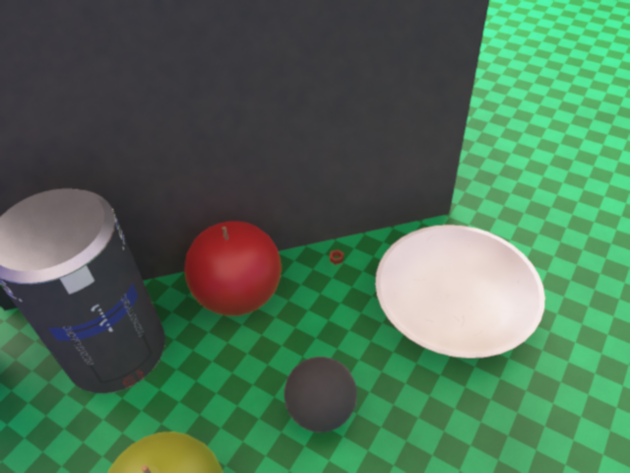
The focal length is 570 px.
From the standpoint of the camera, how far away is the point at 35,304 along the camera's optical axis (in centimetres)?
28.9

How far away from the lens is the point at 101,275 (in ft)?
0.969

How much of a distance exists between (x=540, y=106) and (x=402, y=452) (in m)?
0.370

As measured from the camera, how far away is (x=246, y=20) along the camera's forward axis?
0.302m

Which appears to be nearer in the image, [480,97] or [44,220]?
[44,220]

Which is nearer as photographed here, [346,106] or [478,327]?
[346,106]

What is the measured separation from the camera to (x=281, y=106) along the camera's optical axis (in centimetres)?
34.6

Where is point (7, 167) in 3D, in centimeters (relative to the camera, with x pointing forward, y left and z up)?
(32.9, 17.7, 4.0)

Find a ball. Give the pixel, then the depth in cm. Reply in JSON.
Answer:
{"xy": [320, 394], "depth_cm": 31.5}

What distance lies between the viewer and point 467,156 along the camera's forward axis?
0.505 metres

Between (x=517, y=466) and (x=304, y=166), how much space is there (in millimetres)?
223

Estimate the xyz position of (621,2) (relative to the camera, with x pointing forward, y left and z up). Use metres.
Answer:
(0.680, -0.364, 0.278)

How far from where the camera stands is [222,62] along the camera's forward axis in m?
0.316

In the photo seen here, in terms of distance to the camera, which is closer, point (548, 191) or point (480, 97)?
point (548, 191)

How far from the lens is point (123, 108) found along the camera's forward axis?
1.054ft

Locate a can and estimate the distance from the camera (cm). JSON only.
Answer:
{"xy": [81, 289], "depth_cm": 29.0}

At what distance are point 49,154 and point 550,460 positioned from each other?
33.6 cm

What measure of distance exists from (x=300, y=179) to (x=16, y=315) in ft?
0.739

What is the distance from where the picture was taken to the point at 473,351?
359 millimetres

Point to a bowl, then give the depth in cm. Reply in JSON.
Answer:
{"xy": [460, 291], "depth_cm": 40.2}
